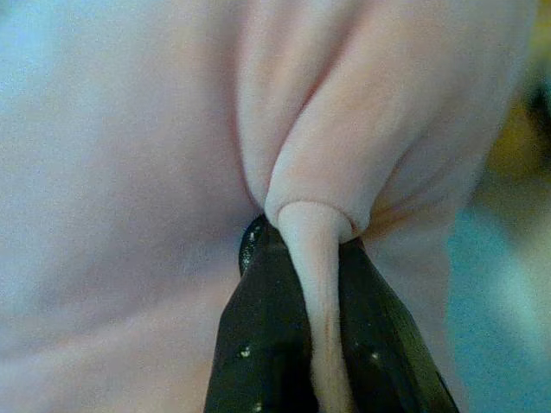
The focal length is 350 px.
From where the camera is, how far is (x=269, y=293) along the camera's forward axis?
0.06 m

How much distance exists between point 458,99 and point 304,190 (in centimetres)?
4.3

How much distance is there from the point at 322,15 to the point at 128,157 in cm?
5.4

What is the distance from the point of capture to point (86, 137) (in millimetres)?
84

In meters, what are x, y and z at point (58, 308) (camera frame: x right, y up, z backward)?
(-0.061, -0.028, -0.098)

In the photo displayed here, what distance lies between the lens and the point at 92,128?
8.3cm

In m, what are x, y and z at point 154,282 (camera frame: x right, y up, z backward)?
(-0.034, -0.021, -0.098)

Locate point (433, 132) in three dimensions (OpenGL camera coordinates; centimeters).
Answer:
(3.7, 1.7, -8.1)

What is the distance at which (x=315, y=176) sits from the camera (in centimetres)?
7.0

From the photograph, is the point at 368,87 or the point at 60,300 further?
the point at 60,300

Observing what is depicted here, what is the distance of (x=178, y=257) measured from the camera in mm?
96

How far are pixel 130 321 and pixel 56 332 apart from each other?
0.070 ft

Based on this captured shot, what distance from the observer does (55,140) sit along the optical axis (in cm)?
8.6

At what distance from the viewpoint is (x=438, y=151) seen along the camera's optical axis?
0.09m

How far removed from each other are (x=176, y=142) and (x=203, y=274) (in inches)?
1.48

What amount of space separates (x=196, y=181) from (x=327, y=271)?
0.04 m

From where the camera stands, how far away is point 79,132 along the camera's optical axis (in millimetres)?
84

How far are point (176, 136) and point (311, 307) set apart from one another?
49mm

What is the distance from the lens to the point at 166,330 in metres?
0.10

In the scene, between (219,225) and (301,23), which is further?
(219,225)
